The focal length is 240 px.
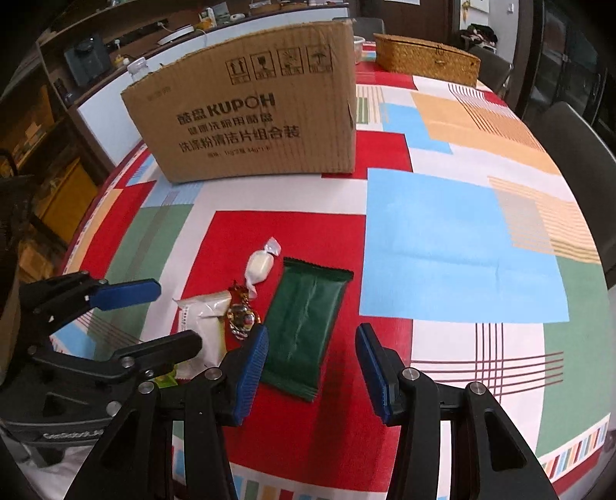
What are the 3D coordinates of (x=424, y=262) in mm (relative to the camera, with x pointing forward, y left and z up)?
(171, -88, 2)

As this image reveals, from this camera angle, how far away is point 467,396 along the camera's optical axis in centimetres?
6.0

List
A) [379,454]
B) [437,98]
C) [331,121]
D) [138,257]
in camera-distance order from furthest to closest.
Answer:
[437,98]
[138,257]
[331,121]
[379,454]

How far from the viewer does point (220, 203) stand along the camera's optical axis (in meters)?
0.232

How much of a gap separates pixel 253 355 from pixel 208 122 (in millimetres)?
203

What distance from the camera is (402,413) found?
6.3 centimetres

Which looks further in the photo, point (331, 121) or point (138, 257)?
point (138, 257)

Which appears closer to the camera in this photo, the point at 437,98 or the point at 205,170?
the point at 205,170

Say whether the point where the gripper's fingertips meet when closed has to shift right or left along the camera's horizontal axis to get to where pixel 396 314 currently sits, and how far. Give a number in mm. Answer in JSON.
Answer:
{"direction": "right", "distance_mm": 58}

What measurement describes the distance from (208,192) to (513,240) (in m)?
0.329

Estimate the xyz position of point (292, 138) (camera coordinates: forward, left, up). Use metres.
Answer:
(0.190, 0.017, 0.113)

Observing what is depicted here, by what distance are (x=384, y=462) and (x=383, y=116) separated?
38.8 centimetres

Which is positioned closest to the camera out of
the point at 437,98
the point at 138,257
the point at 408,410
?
the point at 408,410

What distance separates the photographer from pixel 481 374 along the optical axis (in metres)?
0.123

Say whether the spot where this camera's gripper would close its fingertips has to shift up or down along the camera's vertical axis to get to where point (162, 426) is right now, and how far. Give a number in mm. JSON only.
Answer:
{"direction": "down", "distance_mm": 17}

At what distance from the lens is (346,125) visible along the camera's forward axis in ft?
0.559

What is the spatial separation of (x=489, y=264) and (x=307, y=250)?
0.159 metres

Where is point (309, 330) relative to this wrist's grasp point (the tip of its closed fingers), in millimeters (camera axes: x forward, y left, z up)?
(20, 3, -6)

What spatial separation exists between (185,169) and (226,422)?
26.6cm

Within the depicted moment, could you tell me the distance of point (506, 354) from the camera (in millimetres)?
125

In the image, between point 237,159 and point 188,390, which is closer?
point 188,390

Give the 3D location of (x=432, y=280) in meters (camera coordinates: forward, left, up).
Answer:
(0.163, -0.091, -0.012)

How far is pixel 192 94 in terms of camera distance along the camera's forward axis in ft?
0.485

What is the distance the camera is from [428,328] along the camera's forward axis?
0.147m

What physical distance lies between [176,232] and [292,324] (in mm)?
167

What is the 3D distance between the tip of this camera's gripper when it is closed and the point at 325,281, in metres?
0.044

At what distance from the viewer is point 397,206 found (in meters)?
0.200
